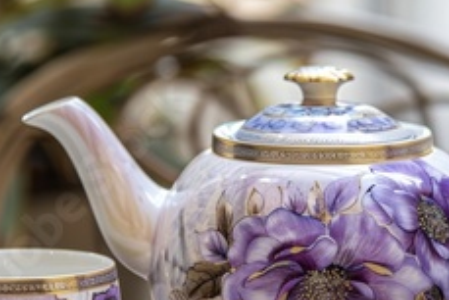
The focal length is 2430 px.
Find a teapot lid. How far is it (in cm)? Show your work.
Position in the image: (322, 128)
Opposite edges: (216, 128), (428, 130)
Size in pixels = √((428 - 216)² + (130 - 128)²) = 212 px
Physical size ≈ 8.9 cm
Depth = focal length · physical size / size in pixels = 2430 · 8.9 / 212 = 102.0 cm
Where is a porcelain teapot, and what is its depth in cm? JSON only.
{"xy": [314, 248], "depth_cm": 97.8}
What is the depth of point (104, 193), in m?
1.057
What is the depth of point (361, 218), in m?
0.985
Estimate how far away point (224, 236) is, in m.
0.994
